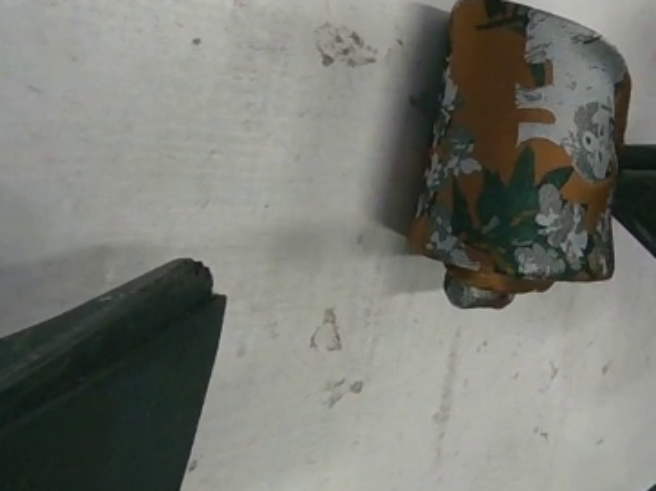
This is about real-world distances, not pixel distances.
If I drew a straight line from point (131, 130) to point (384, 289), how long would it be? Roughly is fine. Roughly 4 inches.
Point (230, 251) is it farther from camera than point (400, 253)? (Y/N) N.
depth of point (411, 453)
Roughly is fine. I'd say 11 inches.
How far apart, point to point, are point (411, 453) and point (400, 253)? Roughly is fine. About 3 inches, straight-line.
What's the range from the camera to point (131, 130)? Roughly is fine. Point (131, 130) sits about 7 inches away.
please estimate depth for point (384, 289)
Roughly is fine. Somewhere near 9 inches.
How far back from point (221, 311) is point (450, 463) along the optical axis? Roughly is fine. Approximately 5 inches.
